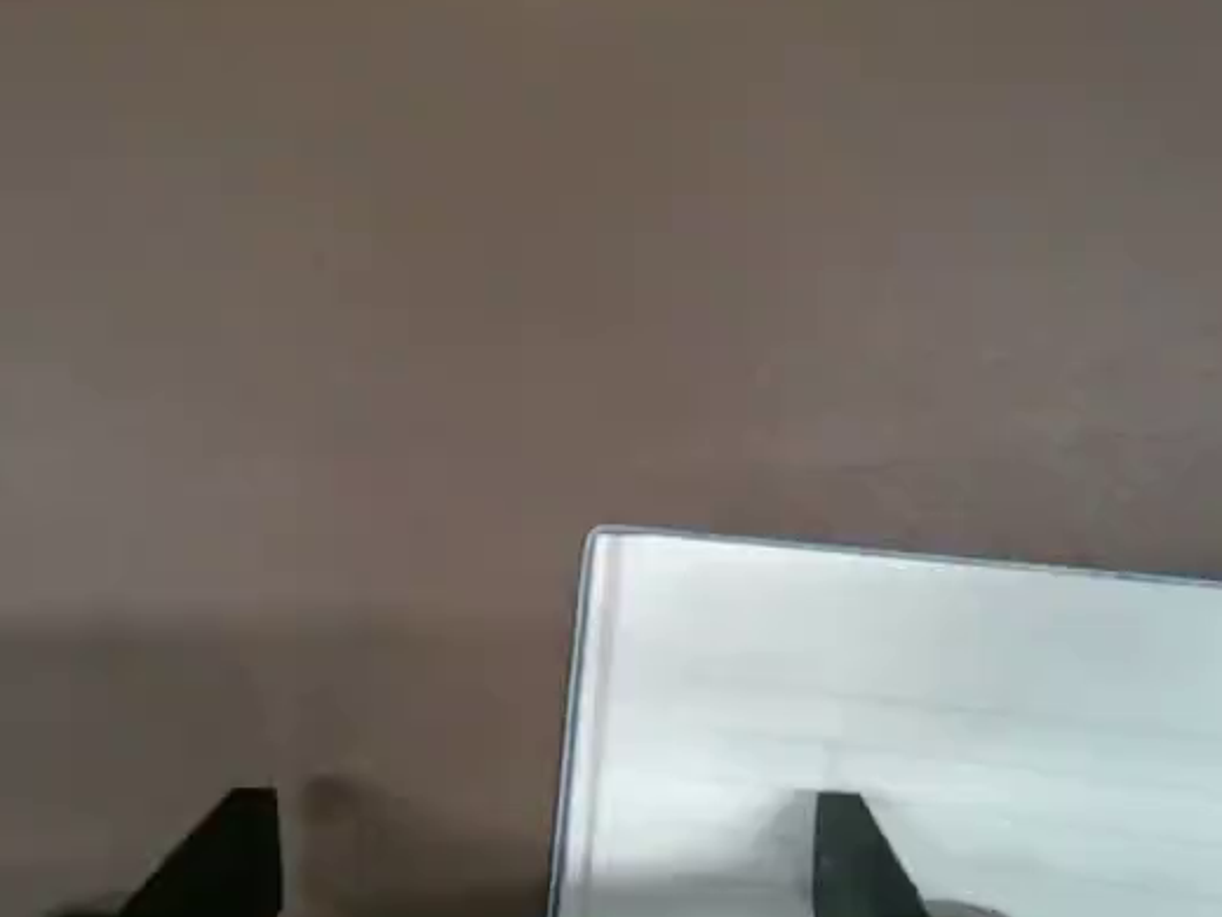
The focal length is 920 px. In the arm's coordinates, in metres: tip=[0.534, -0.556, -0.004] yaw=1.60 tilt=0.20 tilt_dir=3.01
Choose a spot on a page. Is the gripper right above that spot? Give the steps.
Page: at (974, 685)
Going straight down, the gripper lands at: (552, 804)
Error right in the picture ~ 0.069 m
Error up in the picture ~ 0.021 m
Picture right, in the arm's axes = (cos(yaw), sin(yaw)) = (cos(1.60), sin(1.60)) = (-0.029, 1.000)
Picture up, in the arm's axes = (-sin(yaw), cos(yaw)) = (-1.000, -0.029)
Move = error right * picture right + error up * picture up = 0.069 * (-0.029, 1.000) + 0.021 * (-1.000, -0.029) = (-0.023, 0.068) m
Goal = tip + move = (0.534, -0.556) + (-0.023, 0.068) = (0.511, -0.488) m
Distance to move = sqrt((-0.023)**2 + 0.068**2) = 0.072 m
Lined up (within 0.02 m)? 0.072 >= 0.02, so no
